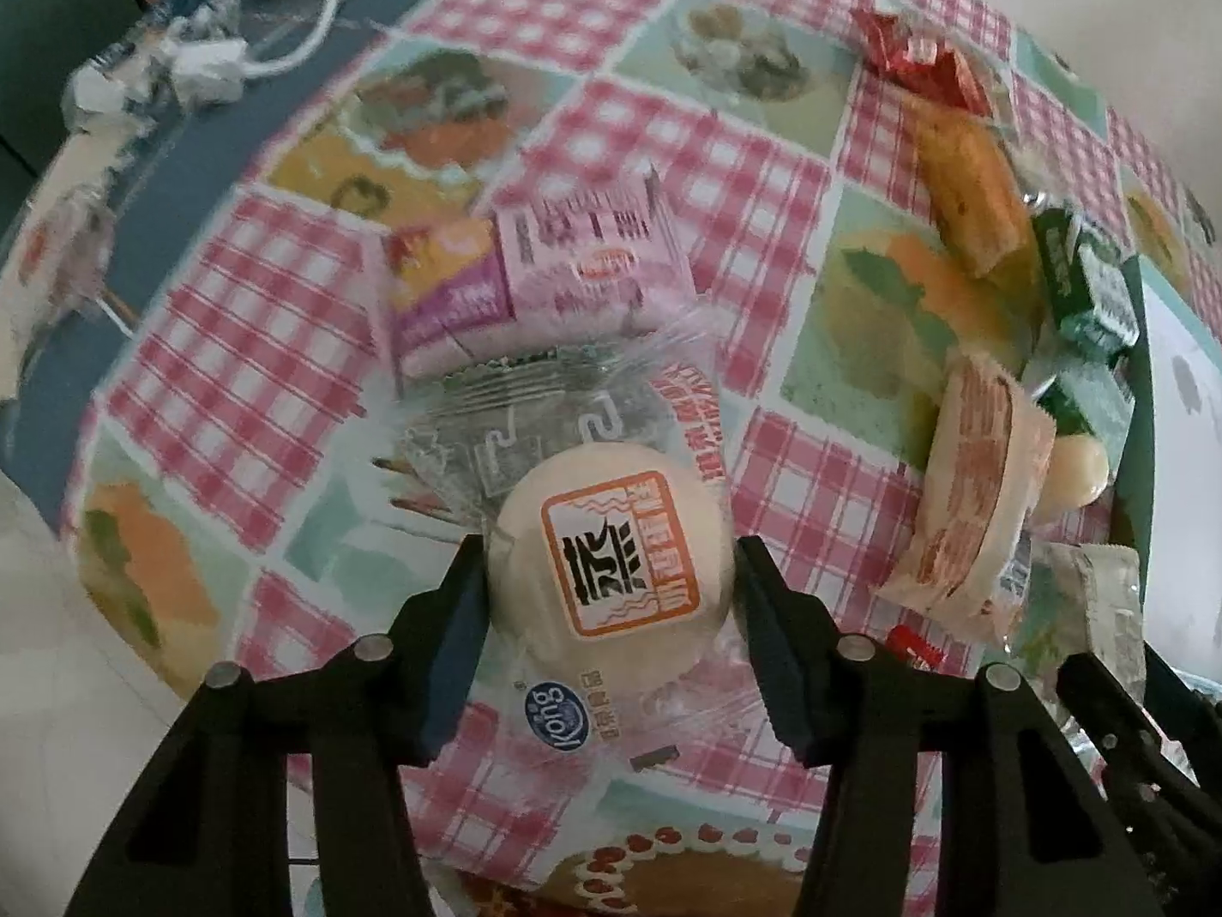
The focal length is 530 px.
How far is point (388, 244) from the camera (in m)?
0.157
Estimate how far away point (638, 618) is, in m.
0.094
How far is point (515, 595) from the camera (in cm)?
9.8
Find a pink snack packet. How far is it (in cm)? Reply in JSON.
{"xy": [584, 266], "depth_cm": 14.3}
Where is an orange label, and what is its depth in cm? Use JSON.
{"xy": [617, 545], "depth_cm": 9.5}
